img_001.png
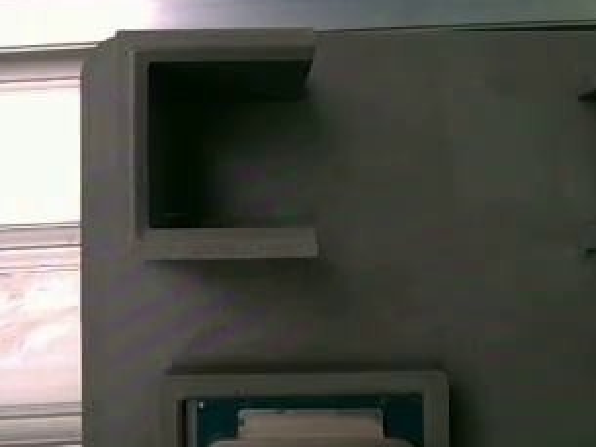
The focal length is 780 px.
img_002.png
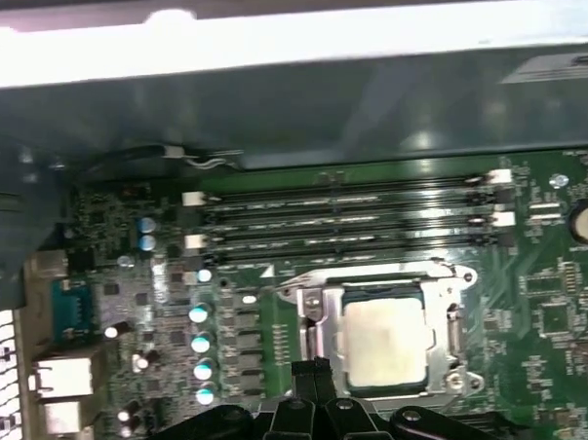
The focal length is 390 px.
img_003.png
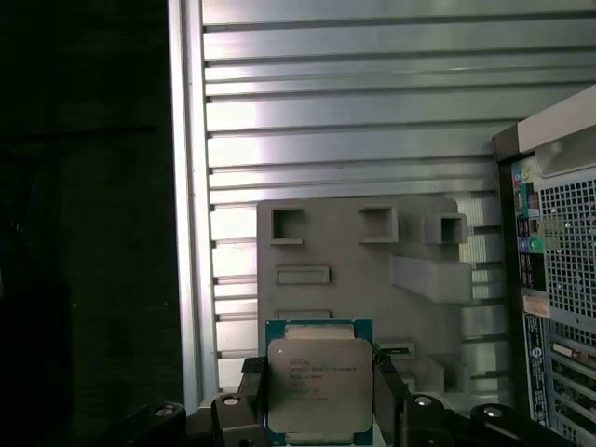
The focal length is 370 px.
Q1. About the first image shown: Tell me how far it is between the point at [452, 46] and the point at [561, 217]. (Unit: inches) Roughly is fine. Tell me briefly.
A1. About 2 inches apart.

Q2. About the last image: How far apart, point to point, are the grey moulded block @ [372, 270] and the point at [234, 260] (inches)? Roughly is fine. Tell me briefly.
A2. Estimated: 6 inches.

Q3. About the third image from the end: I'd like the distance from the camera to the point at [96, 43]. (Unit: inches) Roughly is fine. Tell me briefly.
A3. The camera is 7 inches from the point at [96, 43].

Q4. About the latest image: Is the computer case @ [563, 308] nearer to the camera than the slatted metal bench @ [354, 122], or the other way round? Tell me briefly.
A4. The computer case, I think.

